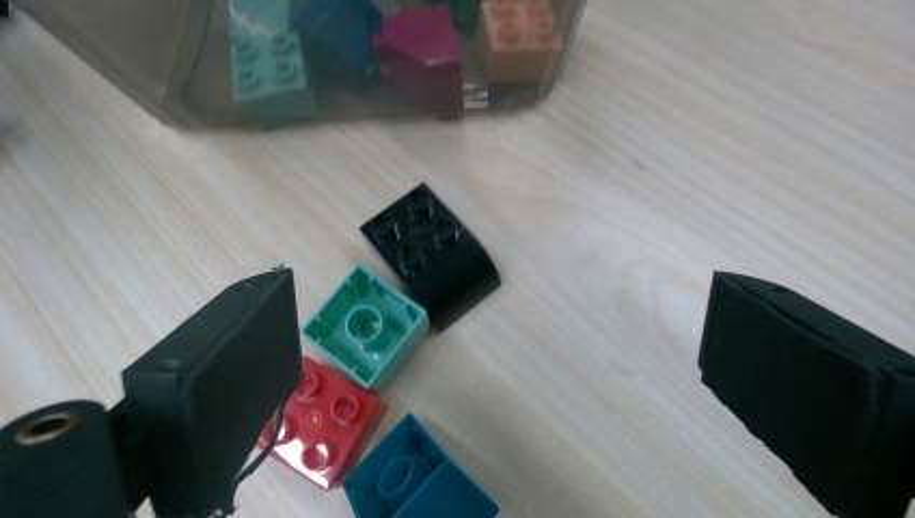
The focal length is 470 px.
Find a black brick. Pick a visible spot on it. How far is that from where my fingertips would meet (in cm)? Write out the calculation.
Where the fingertips would meet: at (493, 286), depth ~ 11.2 cm
Black brick: at (432, 253), depth ~ 17.3 cm
Forward = object depth - fingertip depth = 17.3 - 11.2 = 6.1 cm
Right of the fingertips ~ -1.8 cm
Down from the fingertips ~ -0.8 cm
Straight-line distance = sqrt(forward**2 + right**2 + down**2) = sqrt(6.1**2 + (-1.8)**2 + (-0.8)**2) = 6.4 cm
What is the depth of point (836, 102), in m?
0.215
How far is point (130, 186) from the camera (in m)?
0.215
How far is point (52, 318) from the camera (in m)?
0.192
